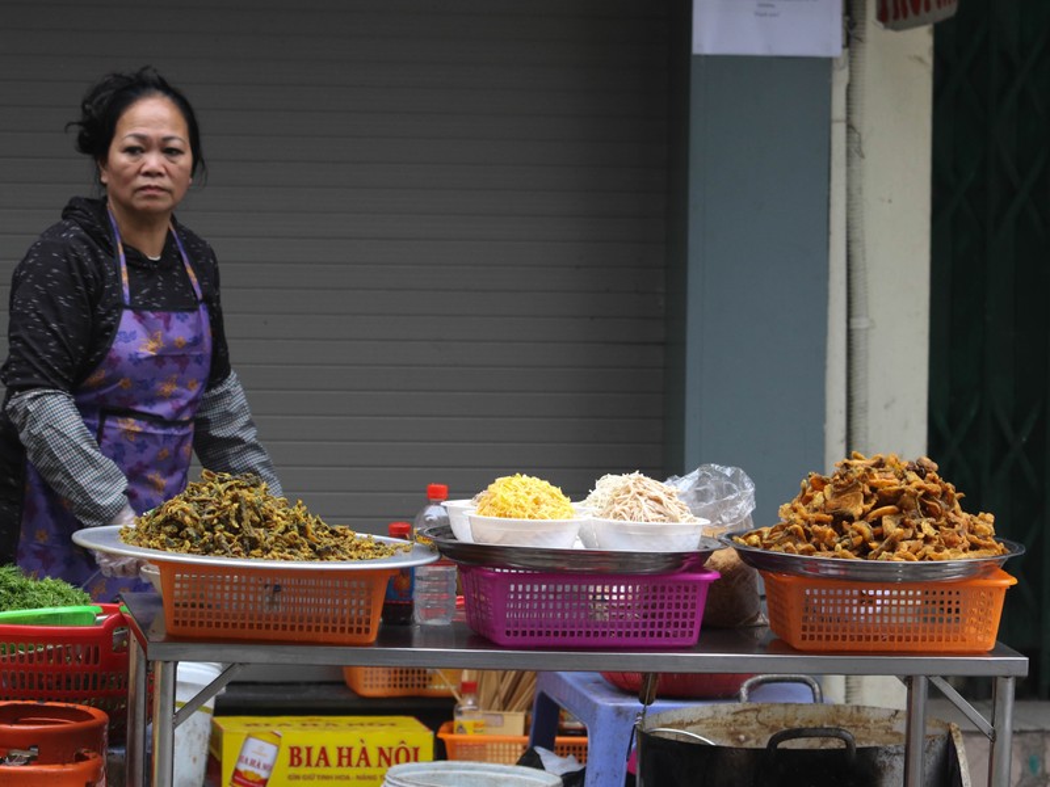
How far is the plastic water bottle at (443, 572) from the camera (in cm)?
623.8
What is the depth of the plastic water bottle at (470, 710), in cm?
937.5
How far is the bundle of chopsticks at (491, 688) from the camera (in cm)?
963.3
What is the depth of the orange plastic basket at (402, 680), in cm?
971.1
